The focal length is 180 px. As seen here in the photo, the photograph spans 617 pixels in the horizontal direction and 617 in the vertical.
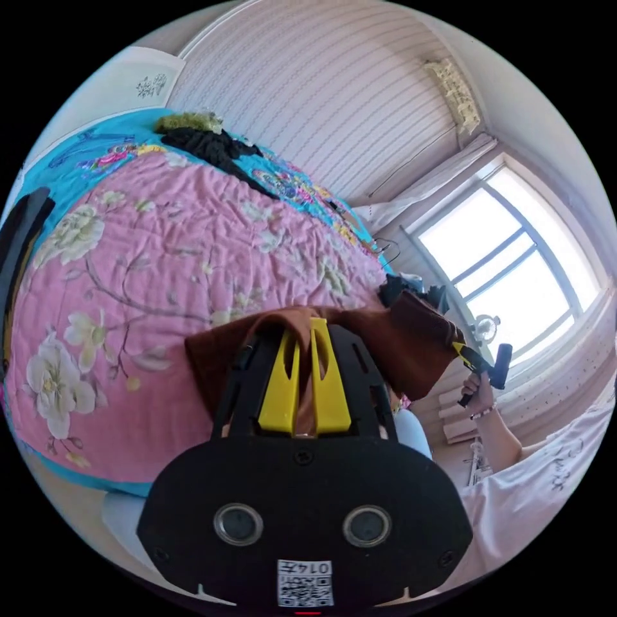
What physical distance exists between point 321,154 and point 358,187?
2.326 ft

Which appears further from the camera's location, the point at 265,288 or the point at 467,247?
the point at 467,247

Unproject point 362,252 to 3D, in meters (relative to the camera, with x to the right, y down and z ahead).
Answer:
(0.393, -0.482, 1.337)

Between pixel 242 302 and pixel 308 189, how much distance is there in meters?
1.41

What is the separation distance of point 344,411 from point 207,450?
53 mm

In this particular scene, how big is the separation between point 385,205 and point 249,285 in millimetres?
2580

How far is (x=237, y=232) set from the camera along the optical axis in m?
0.46

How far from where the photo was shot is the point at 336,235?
1051mm

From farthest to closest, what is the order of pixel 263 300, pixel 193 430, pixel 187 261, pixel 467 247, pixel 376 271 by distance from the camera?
1. pixel 467 247
2. pixel 376 271
3. pixel 263 300
4. pixel 187 261
5. pixel 193 430

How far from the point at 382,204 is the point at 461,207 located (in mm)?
1203

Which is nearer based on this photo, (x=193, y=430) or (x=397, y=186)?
(x=193, y=430)

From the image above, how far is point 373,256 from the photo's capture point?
58.20 inches

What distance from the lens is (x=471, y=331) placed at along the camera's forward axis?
1553 mm

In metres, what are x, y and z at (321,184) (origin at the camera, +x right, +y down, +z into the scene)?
(0.107, -1.605, 1.921)

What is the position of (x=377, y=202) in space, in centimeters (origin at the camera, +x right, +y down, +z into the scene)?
(97.9, -166.9, 232.5)

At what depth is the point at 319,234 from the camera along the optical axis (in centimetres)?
84.6

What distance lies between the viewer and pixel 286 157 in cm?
157.9

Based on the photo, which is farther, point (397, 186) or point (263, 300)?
point (397, 186)

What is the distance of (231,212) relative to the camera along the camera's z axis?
0.49 m

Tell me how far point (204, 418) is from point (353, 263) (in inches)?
37.56

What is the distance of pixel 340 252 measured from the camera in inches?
36.24

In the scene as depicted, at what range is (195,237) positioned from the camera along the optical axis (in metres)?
0.35

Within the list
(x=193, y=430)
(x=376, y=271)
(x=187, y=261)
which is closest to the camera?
(x=193, y=430)
